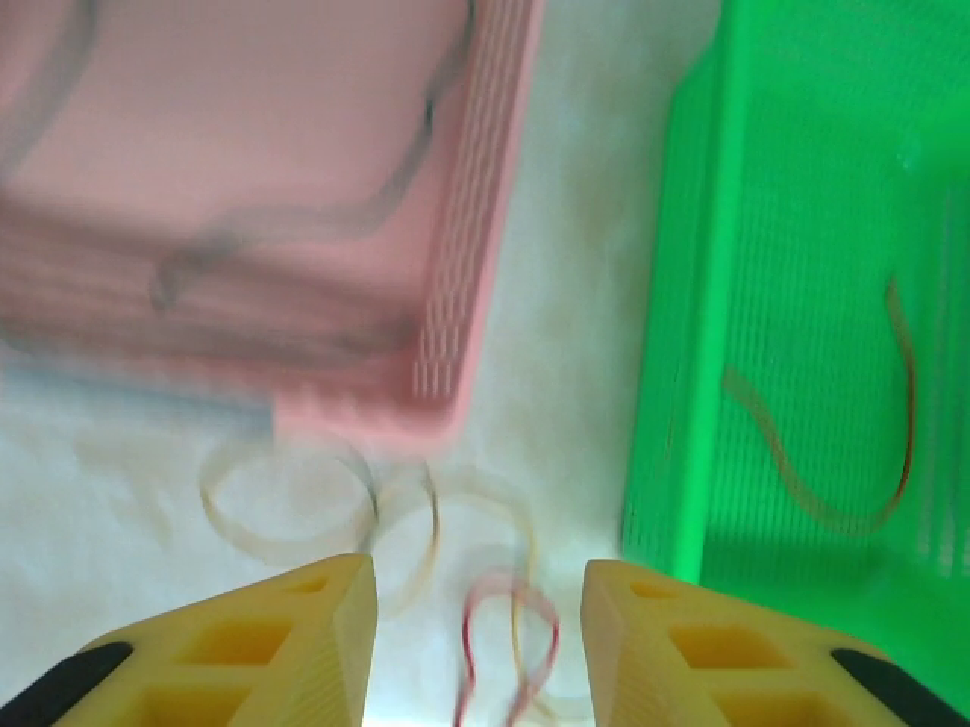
Where does the green basket located at 816,173 sit laterally compared with the fingertips?
1. right by 20.9 cm
2. left by 20.9 cm
1
What distance lies between the pink basket located at 253,193 and the tips of the gripper?
1. 12.3 cm
2. 23.2 cm
3. 82.3 cm
4. 43.7 cm
2
In this wrist-cam shot, should you move up or down to point straight at the green basket located at 816,173?
1. down
2. up
2
